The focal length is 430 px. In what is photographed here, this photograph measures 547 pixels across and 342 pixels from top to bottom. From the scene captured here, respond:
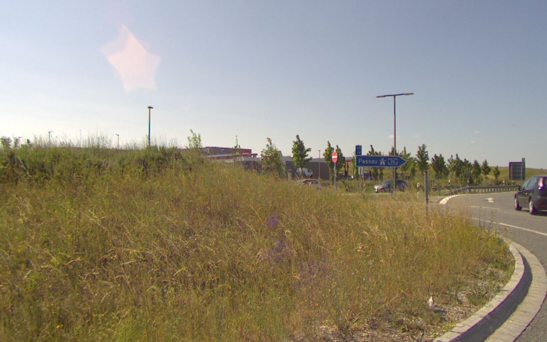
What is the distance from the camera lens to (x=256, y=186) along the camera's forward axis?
902 centimetres

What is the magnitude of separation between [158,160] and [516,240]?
764 centimetres

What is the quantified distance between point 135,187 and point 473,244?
20.1ft

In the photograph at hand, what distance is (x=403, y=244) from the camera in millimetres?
7867

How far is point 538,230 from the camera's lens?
36.7ft

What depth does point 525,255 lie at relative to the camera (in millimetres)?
7597

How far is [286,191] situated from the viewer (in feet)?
31.4

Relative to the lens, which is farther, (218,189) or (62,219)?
(218,189)

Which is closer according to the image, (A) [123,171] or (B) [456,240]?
(B) [456,240]

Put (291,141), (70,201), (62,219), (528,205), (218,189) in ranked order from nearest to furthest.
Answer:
(62,219)
(70,201)
(218,189)
(528,205)
(291,141)

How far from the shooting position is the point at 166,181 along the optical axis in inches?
335

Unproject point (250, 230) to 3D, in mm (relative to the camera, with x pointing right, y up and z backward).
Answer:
(-379, -907, -6877)

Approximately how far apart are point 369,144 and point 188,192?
6320cm

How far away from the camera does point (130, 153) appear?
10081 millimetres

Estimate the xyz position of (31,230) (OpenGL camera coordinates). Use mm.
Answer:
(-3171, -752, -5394)

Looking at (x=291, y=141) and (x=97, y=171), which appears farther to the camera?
(x=291, y=141)

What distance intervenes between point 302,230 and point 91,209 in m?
3.62

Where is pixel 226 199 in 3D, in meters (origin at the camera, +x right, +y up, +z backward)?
(-0.95, -0.54, -8.53)

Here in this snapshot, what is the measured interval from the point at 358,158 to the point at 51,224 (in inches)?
1024

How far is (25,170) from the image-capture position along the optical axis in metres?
8.13

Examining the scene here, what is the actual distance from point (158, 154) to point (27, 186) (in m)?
3.91

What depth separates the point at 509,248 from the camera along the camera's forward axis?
7863 mm

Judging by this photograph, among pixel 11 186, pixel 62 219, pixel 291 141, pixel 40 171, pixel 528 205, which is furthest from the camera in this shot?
pixel 291 141
